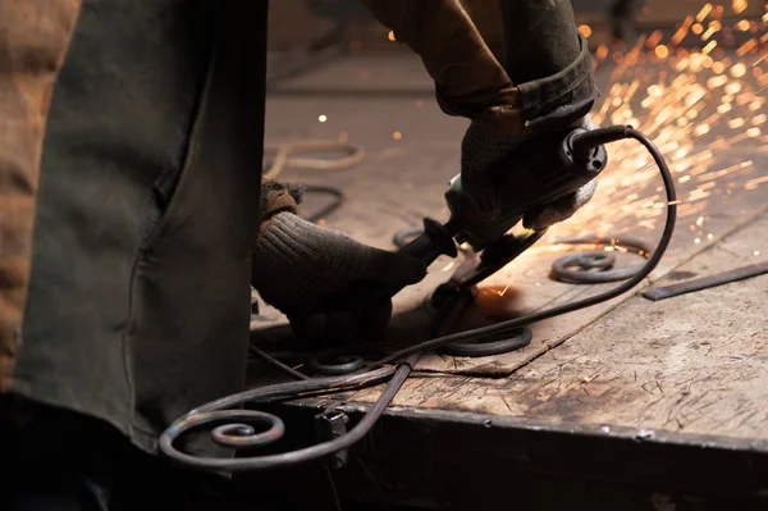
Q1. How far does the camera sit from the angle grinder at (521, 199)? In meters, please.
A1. Approx. 1.906 m

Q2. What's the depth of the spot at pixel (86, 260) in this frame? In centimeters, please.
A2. Approx. 157.8 cm

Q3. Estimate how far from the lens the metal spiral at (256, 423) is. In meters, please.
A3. Approx. 1.812 m

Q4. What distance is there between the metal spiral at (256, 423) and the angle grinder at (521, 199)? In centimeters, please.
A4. Approx. 38.2 cm

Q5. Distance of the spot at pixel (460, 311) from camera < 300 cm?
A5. Yes

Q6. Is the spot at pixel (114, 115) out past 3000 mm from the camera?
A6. No

